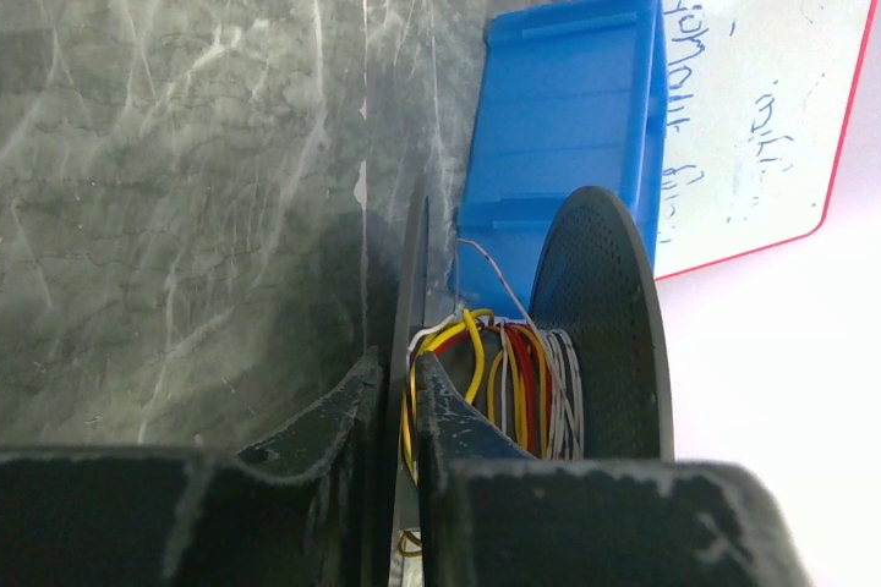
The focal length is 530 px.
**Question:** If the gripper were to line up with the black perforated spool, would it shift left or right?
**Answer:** right

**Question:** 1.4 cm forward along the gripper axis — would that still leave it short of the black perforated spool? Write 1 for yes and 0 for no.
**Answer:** 1

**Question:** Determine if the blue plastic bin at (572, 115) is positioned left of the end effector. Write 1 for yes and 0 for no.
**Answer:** 0

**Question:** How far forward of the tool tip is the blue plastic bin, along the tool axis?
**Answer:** 21.2 cm

